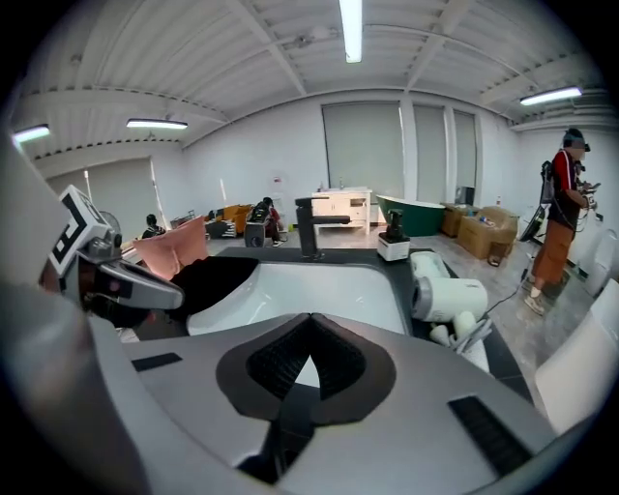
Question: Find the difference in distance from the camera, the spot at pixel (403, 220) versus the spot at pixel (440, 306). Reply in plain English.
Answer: Roughly 2.0 m farther from the camera.

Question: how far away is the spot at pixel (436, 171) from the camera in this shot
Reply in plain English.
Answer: Roughly 2.2 m from the viewpoint.

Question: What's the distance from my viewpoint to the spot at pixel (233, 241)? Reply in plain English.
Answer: Around 2.9 m.

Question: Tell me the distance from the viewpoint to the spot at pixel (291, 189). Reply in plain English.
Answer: It's roughly 3.0 m from the lens.

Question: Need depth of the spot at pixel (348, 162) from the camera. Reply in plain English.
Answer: Somewhere near 2.7 m.

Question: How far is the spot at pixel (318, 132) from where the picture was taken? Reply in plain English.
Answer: About 2.5 m from the camera.

